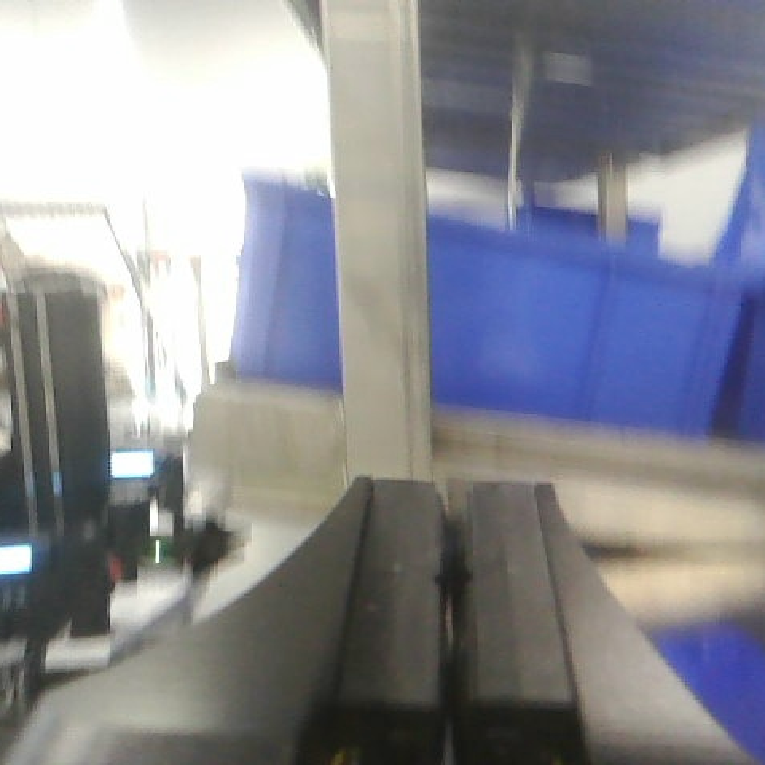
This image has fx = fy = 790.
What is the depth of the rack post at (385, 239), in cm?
55.7
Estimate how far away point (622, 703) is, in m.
0.07
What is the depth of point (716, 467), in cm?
63.4
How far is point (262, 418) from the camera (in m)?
0.62
